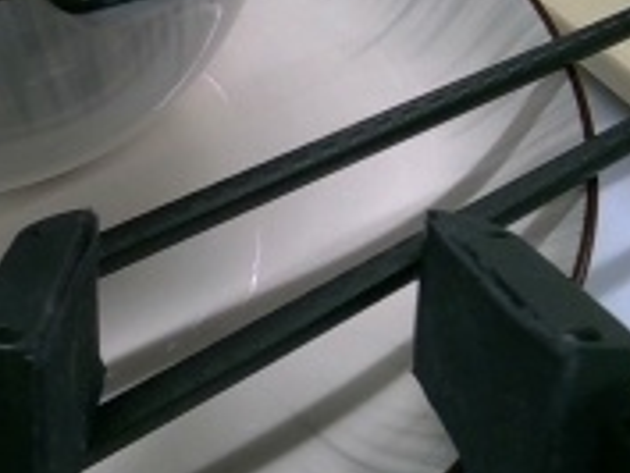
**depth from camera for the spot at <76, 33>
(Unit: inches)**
Around 3.7 inches

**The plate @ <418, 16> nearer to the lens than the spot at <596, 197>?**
No

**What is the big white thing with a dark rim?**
It looks like a plate or a shallow dish.

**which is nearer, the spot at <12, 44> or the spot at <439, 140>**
The spot at <12, 44>

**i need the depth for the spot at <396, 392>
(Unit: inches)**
Around 5.0 inches

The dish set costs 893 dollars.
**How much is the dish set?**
893 dollars

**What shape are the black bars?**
They are long, thin and straight.

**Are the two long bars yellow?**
No, they're black.

